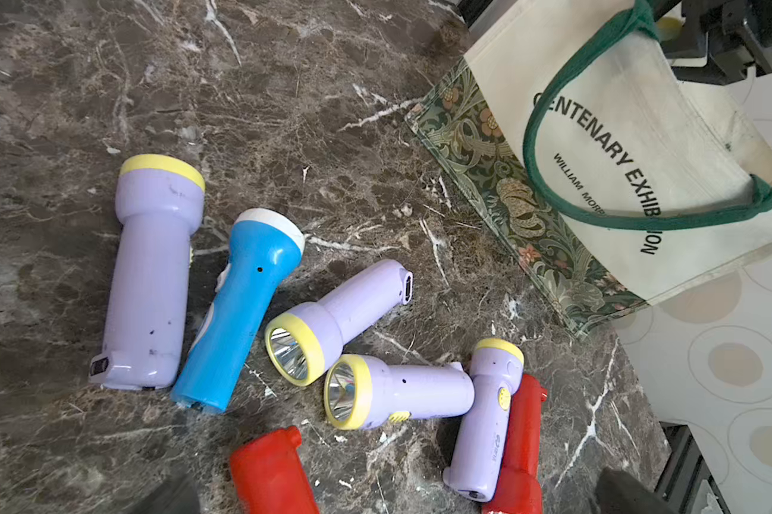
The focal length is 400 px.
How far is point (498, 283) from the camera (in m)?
0.451
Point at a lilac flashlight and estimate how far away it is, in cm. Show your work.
Location: (160, 186)
Opposite edges: (131, 389), (166, 156)
Span in pixels = sqrt((166 - 131)^2 + (389 - 156)^2) = 236 px
Physical span: about 11.9 cm
Depth = focal length * physical span / span in pixels = 400 * 11.9 / 236 = 20.2 cm
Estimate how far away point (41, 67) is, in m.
0.251
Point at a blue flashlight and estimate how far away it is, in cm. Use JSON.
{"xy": [267, 240], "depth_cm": 25.0}
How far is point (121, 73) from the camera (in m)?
0.280
